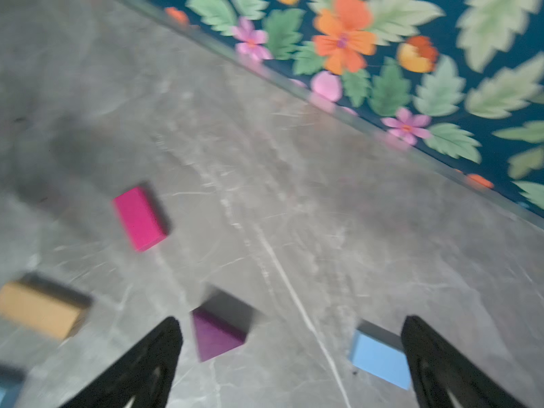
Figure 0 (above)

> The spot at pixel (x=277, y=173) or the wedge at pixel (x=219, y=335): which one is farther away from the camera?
the spot at pixel (x=277, y=173)
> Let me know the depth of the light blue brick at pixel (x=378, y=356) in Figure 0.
9.1 inches
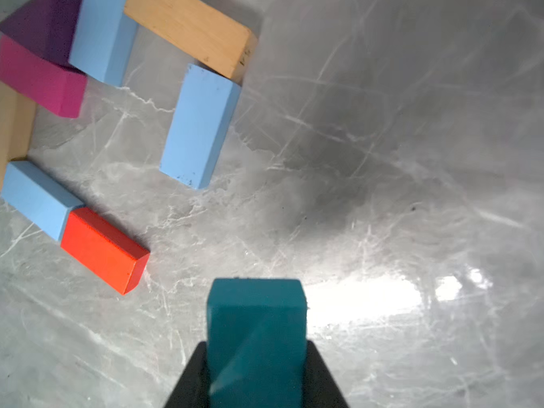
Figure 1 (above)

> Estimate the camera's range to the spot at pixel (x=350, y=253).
6.3 inches
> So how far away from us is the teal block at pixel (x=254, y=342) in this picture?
3.1 inches
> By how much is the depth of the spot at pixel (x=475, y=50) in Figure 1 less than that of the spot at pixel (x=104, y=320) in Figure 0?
4.0 inches
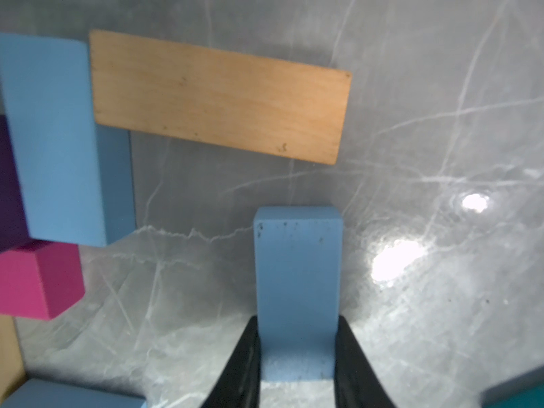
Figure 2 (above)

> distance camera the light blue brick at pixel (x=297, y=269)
3.0 inches
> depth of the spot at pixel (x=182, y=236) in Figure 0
10.3 inches
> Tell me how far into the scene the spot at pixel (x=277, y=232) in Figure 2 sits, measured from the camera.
2.9 inches
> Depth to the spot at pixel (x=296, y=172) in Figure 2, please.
3.3 inches
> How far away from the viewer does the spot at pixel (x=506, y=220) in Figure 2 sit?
3.1 inches
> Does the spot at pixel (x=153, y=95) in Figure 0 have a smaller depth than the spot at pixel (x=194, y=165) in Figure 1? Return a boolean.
false
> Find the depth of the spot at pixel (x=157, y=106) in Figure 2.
2.8 inches
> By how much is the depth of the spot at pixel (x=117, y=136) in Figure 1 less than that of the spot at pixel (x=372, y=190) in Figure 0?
4.7 inches
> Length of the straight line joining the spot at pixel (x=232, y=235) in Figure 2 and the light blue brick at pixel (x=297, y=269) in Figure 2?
1.2 inches
